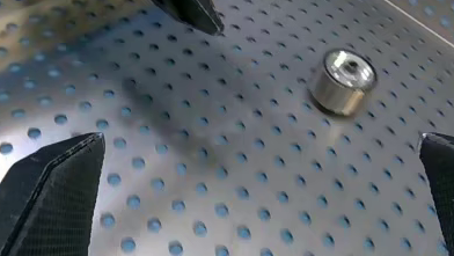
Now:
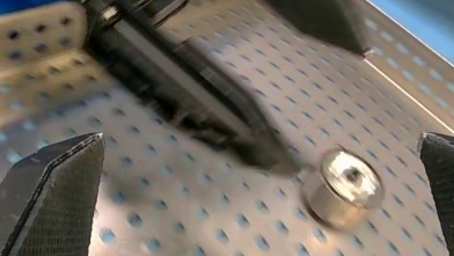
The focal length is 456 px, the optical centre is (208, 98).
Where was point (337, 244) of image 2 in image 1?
[341, 130]
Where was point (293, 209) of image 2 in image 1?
[300, 104]
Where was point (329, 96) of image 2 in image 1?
[326, 13]
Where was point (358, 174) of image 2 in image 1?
[355, 65]
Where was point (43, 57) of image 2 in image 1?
out of view
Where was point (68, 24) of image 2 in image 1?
out of view
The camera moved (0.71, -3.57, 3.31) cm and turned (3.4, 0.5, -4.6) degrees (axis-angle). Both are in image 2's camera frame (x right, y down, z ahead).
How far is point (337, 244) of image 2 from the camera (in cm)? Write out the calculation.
Same point in image 1: (341, 130)
Lens distortion: small
Corrected for the turn = (341, 130) rotated by (-3.4, -0.5, 4.6) degrees = (333, 168)
Parallax in y = 168 - 244 = -76 px
Pixels from centre = 168 - 98 = 70 px
Depth = (focal length * move down - pixels from centre * move ahead) / parallax = (456 * (-3.57) - 70 * 3.31) / (-76) = (-1627.92 - 231.7) / (-76) = -1859.62 / (-76) = 24.5 cm
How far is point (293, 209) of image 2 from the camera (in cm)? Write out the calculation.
Same point in image 1: (300, 104)
Lens distortion: small
Corrected for the turn = (300, 104) rotated by (-3.4, -0.5, 4.6) degrees = (294, 138)
Parallax in y = 138 - 209 = -71 px
Pixels from centre = 138 - 98 = 40 px
Depth = (focal length * move down - pixels from centre * move ahead) / parallax = (456 * (-3.57) - 40 * 3.31) / (-71) = (-1627.92 - 132.4) / (-71) = -1760.32 / (-71) = 24.8 cm
